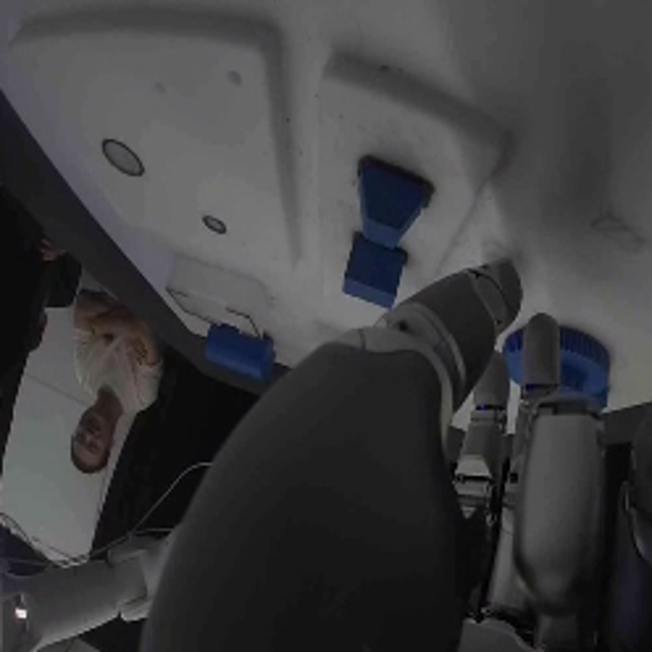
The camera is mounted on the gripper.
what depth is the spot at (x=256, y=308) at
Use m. 0.241 m.
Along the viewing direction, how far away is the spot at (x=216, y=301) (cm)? 23.8 cm.
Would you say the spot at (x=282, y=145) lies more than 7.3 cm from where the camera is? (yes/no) Yes.
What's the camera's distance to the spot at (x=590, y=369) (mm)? 143 mm.
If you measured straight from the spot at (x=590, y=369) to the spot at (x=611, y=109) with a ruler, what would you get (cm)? 11.8 cm.
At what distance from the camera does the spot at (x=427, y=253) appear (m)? 0.134 m.
